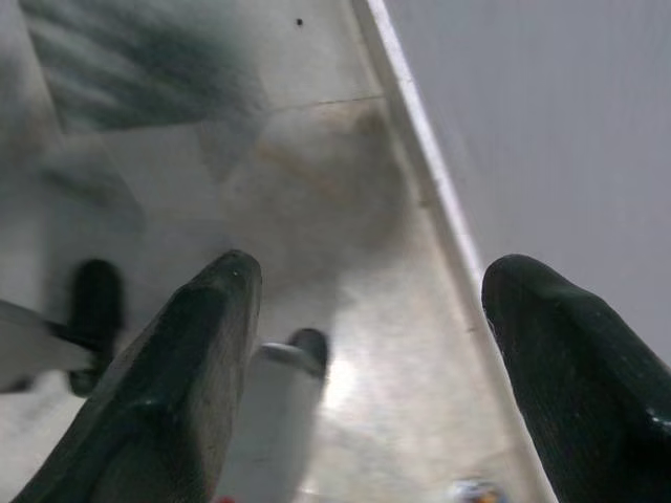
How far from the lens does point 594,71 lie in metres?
0.278

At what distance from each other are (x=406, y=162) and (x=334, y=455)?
1.476ft

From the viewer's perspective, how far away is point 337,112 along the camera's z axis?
0.657 meters

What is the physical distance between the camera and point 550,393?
0.072m

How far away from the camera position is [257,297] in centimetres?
10.1

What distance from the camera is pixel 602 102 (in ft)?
0.928

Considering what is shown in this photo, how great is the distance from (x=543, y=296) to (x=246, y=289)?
57 mm

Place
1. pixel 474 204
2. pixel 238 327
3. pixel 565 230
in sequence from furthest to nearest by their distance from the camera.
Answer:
pixel 474 204, pixel 565 230, pixel 238 327

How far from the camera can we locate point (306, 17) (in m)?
0.665

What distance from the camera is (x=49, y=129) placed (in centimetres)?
64.7

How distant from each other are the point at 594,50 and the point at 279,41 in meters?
0.504

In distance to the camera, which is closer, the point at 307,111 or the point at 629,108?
the point at 629,108

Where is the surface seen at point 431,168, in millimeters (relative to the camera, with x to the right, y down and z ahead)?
(135, -111, 601)

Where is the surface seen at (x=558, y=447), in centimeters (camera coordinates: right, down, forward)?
(3.7, 3.3, 7.0)

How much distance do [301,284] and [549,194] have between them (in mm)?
371

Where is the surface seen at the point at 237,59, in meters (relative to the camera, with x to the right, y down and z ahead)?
(-0.151, -0.291, 0.659)

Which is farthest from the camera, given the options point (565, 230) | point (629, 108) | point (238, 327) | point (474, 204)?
point (474, 204)

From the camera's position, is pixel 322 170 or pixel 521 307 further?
pixel 322 170

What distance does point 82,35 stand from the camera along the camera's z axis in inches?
25.90

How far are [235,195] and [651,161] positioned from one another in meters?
0.515

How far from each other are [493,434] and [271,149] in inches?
21.40

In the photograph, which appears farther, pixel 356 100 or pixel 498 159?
pixel 356 100

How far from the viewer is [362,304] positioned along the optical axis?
0.642m
